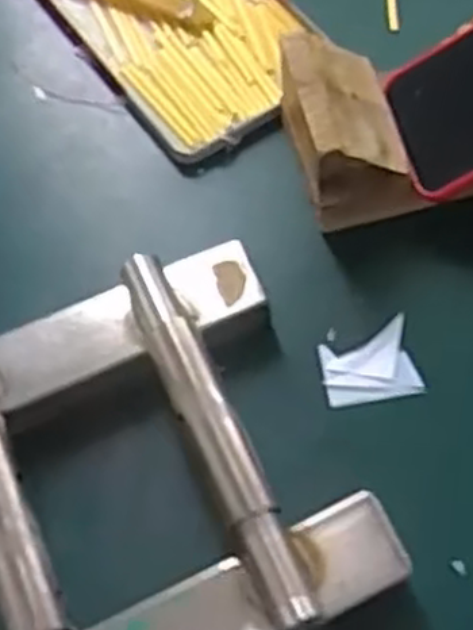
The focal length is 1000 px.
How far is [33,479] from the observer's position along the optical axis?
469 millimetres

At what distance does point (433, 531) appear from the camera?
0.44 meters

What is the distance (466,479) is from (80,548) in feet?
0.57

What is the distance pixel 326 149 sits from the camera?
465mm

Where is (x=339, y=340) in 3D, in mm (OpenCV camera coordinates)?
(51, 12, 492)

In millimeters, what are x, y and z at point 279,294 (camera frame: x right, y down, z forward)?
(22, -11, 506)

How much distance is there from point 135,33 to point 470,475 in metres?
0.32

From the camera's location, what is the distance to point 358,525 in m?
0.43

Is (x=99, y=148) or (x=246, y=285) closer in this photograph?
(x=246, y=285)

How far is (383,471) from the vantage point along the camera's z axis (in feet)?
1.50

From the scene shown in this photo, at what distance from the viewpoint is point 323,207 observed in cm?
50.4

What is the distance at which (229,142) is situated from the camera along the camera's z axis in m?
0.55

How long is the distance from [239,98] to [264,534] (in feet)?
0.85

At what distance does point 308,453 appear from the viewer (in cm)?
46.3

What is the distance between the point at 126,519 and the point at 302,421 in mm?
90

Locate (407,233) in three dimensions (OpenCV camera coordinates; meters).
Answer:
(0.090, -0.043, 0.522)

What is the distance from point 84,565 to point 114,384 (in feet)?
0.26

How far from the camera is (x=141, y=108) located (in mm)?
564

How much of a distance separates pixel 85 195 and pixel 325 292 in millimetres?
142
